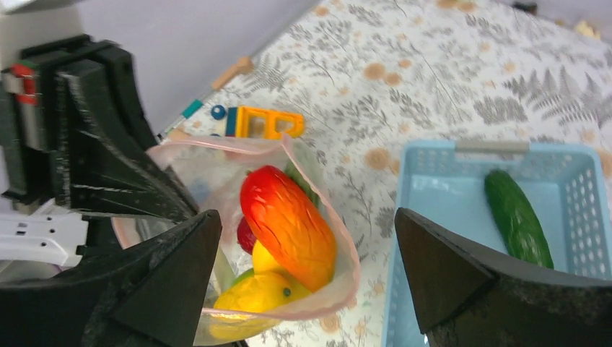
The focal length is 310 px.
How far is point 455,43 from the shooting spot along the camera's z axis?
55.2 centimetres

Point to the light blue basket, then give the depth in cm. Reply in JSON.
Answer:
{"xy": [433, 188], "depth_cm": 46.0}

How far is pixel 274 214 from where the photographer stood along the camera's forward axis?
246 millimetres

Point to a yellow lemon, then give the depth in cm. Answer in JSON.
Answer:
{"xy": [253, 296], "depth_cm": 24.2}

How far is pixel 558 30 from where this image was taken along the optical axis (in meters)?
0.503

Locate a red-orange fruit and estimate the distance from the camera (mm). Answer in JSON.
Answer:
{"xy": [289, 225], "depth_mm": 244}

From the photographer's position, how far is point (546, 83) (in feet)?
1.553

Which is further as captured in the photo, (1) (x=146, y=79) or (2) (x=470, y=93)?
(1) (x=146, y=79)

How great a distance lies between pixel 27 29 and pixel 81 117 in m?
0.045

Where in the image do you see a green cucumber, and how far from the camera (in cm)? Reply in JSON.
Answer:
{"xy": [519, 217], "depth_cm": 37.3}

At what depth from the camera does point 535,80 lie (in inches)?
18.90

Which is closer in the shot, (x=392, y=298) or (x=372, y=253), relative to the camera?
(x=392, y=298)

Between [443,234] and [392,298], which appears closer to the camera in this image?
[443,234]

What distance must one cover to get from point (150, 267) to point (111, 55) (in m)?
0.154

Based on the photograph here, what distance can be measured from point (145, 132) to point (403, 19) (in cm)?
57.2

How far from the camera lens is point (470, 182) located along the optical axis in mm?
448

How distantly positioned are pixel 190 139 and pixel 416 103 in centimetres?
42.0

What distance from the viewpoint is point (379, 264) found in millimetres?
441

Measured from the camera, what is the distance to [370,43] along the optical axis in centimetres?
61.1

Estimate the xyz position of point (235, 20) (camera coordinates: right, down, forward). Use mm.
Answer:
(-166, -354, 704)

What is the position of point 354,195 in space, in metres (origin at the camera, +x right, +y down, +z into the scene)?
(0.072, 0.029, 0.494)
